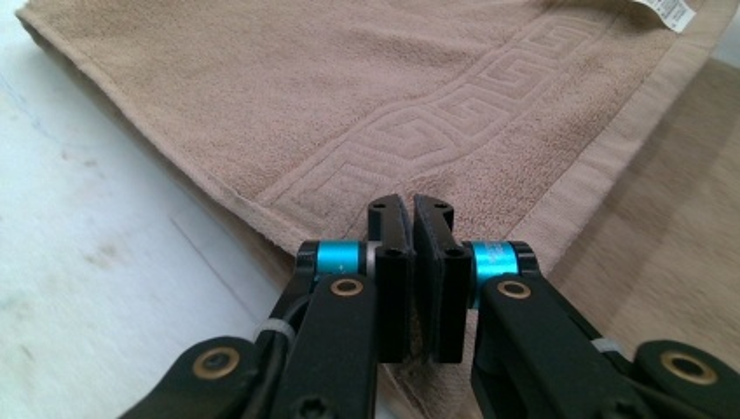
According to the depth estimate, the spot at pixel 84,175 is 17.8cm from the camera.
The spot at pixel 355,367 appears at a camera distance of 5.3cm.
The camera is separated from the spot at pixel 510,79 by 22.8cm.
